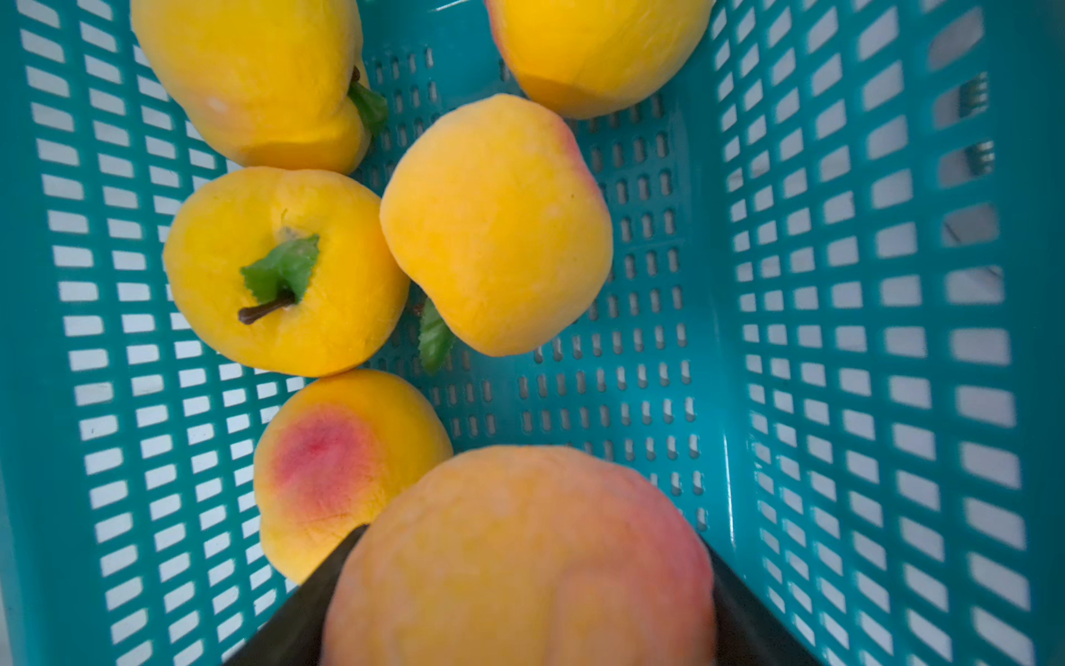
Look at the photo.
Q: Do you know how wide the yellow peach near 493,206 is?
A: 61 millimetres
